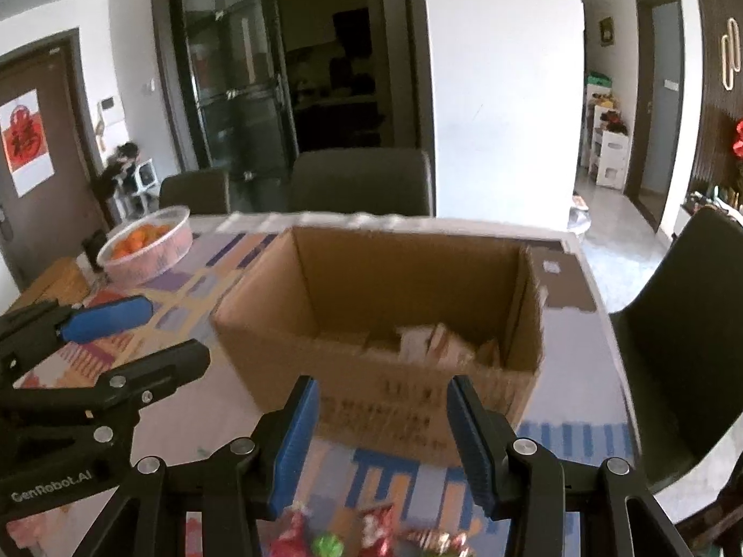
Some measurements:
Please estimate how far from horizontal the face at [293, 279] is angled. 89 deg
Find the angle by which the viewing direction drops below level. 35 deg
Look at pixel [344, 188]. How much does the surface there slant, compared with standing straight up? 27 deg
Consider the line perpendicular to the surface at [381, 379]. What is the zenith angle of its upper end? 88 deg
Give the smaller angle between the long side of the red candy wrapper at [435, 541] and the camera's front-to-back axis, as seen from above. 77 deg
